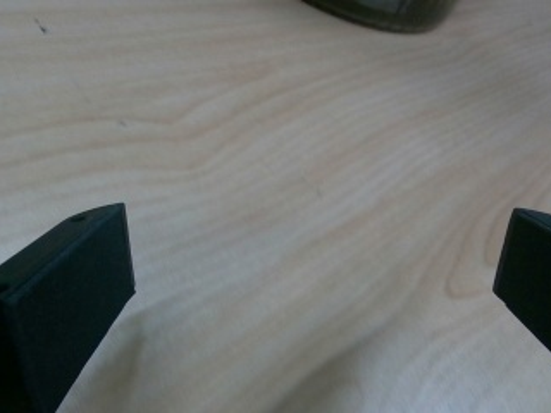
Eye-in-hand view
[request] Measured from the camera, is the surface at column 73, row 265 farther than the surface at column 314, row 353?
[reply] no
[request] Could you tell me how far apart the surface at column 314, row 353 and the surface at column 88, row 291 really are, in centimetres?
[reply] 7 centimeters
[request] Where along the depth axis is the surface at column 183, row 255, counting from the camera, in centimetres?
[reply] 12 centimeters
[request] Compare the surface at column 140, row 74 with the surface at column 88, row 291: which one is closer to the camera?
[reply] the surface at column 88, row 291
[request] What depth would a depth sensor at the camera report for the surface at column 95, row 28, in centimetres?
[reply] 18 centimeters
